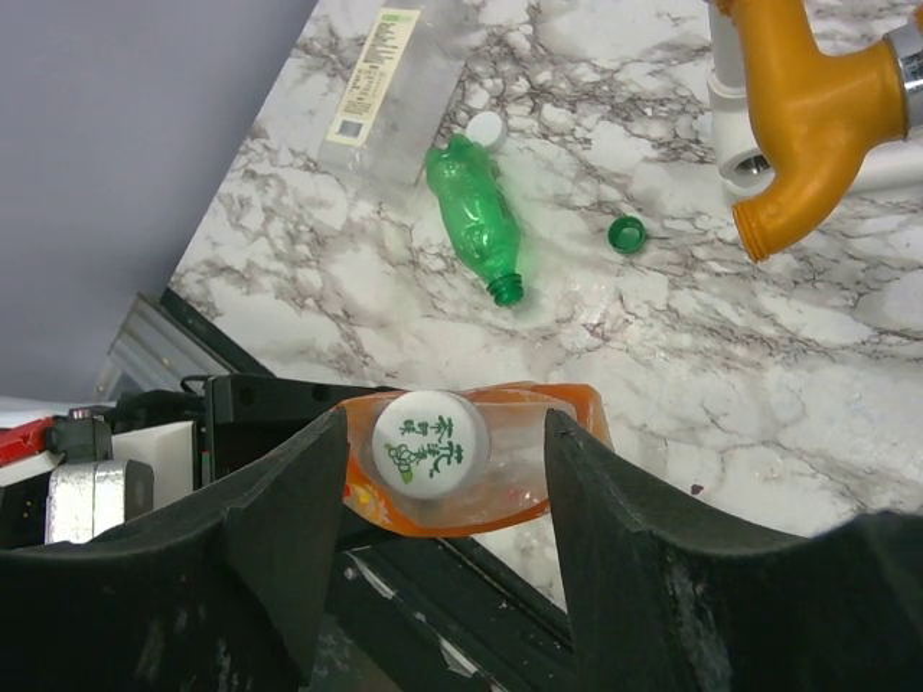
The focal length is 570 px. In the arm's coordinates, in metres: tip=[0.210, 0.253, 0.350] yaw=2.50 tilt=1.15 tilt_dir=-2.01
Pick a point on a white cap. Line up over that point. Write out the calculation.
White cap: pixel (430, 438)
Spot straight below the gripper: (443, 424)
Offset right in the image ≈ -0.003 m
Offset up in the image ≈ -0.004 m
Image right, in the arm's axes = (cos(yaw), sin(yaw)) = (cos(2.50), sin(2.50)) = (-0.801, 0.598)
Image up, in the arm's axes = (-sin(yaw), cos(yaw)) = (-0.598, -0.801)
Move = offset right · image right + offset up · image up = -0.003 · (-0.801, 0.598) + (-0.004) · (-0.598, -0.801) = (0.005, 0.001) m
Goal = tip + move = (0.210, 0.253) + (0.005, 0.001) = (0.215, 0.254) m
Length of the move = √(0.005² + 0.001²) = 0.005 m
Already lined up (within 0.02 m)? 0.005 < 0.02, so yes
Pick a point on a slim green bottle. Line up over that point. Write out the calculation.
Slim green bottle: pixel (482, 227)
Spot straight below the gripper: (443, 424)
Offset right in the image ≈ -0.106 m (measured parallel to the ground, though from here the point appears right of the landing spot)
Offset up in the image ≈ 0.199 m
Image right, in the arm's axes = (cos(yaw), sin(yaw)) = (cos(2.50), sin(2.50)) = (-0.801, 0.598)
Image up, in the arm's axes = (-sin(yaw), cos(yaw)) = (-0.598, -0.801)
Move = offset right · image right + offset up · image up = -0.106 · (-0.801, 0.598) + 0.199 · (-0.598, -0.801) = (-0.034, -0.223) m
Goal = tip + move = (0.210, 0.253) + (-0.034, -0.223) = (0.176, 0.030) m
Length of the move = √((-0.034)² + (-0.223)²) = 0.226 m
Already lined up (within 0.02 m)? 0.226 ≥ 0.02, so no
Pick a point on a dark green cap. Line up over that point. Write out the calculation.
Dark green cap: pixel (626, 231)
Spot straight below the gripper: (443, 424)
Offset right in the image ≈ 0.006 m
Offset up in the image ≈ 0.189 m
Image right, in the arm's axes = (cos(yaw), sin(yaw)) = (cos(2.50), sin(2.50)) = (-0.801, 0.598)
Image up, in the arm's axes = (-sin(yaw), cos(yaw)) = (-0.598, -0.801)
Move = offset right · image right + offset up · image up = 0.006 · (-0.801, 0.598) + 0.189 · (-0.598, -0.801) = (-0.118, -0.148) m
Goal = tip + move = (0.210, 0.253) + (-0.118, -0.148) = (0.092, 0.105) m
Length of the move = √((-0.118)² + (-0.148)²) = 0.189 m
Already lined up (within 0.02 m)? 0.189 ≥ 0.02, so no
